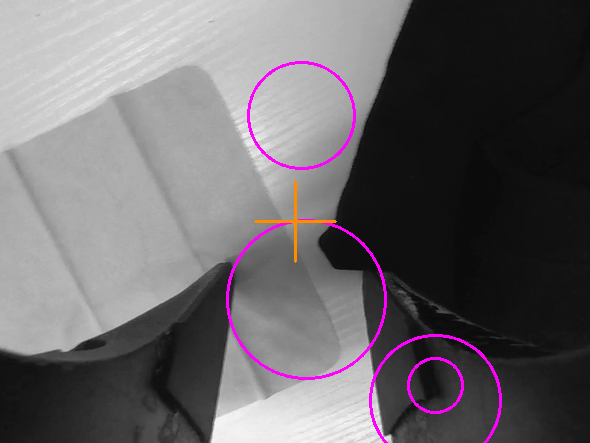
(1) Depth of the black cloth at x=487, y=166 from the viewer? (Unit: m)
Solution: 0.122 meters
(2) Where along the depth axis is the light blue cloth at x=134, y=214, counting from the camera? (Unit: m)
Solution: 0.148 meters
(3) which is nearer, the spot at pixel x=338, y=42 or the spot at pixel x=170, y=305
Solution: The spot at pixel x=170, y=305
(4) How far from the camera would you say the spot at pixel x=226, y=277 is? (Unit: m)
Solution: 0.129 meters
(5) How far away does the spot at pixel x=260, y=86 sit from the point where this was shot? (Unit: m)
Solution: 0.141 meters
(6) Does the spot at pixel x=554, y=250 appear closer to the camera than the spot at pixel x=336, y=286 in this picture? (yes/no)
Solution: Yes
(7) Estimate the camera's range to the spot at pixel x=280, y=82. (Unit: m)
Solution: 0.141 meters
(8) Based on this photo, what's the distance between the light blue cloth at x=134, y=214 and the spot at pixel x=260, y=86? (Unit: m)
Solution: 0.070 meters
